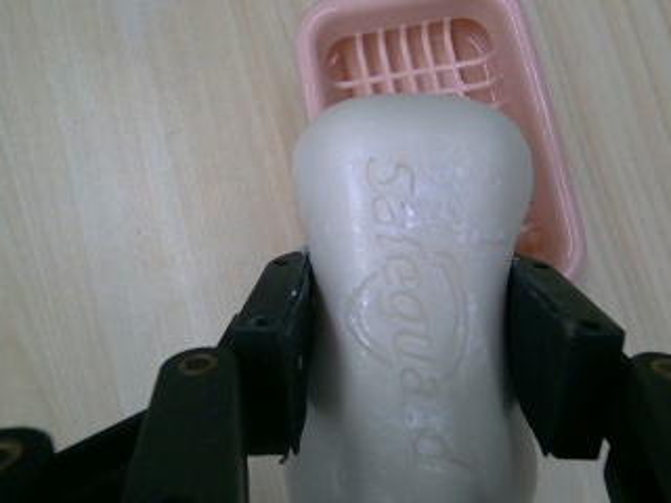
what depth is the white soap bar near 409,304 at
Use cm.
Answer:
The camera is 6.9 cm from the white soap bar near 409,304.
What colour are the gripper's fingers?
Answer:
The gripper's fingers are black.
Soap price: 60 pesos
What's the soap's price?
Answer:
The soap's price is 60 pesos.
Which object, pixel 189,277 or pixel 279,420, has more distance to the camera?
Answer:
Pixel 189,277 is the farther one.
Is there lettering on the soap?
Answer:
Yes, there is lettering pressed into the soap.
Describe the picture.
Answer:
A black gripper holds a pale bar of Safeguard soap over a pink soap dish on a light wood-grain surface.
